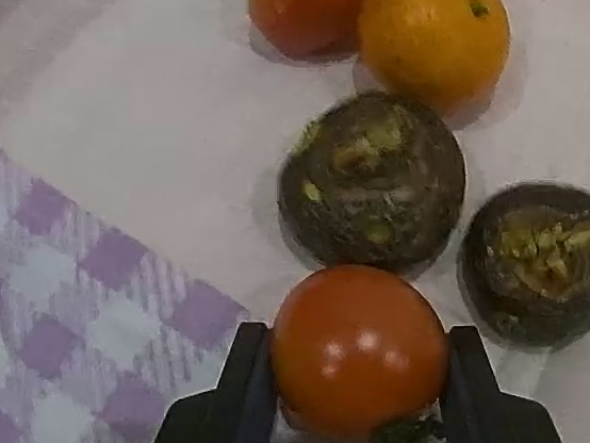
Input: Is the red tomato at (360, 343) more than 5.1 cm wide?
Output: no
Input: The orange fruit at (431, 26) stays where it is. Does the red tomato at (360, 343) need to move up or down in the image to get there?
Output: up
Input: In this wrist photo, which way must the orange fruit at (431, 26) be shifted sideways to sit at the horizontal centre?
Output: left
